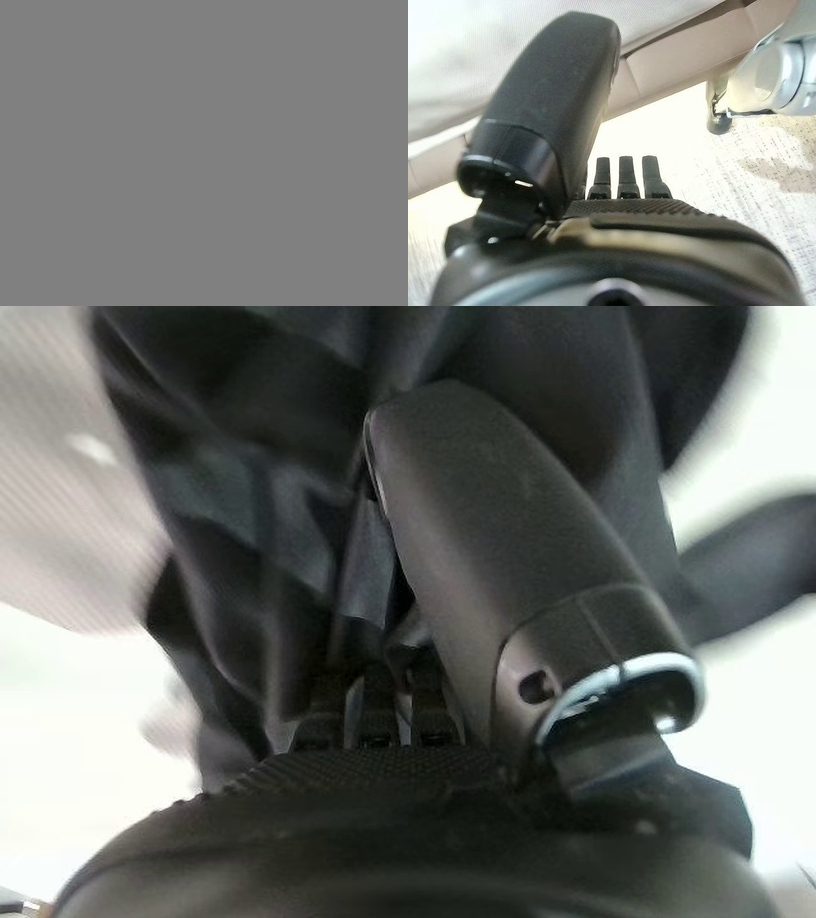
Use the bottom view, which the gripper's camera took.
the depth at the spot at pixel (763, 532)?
0.201 metres.
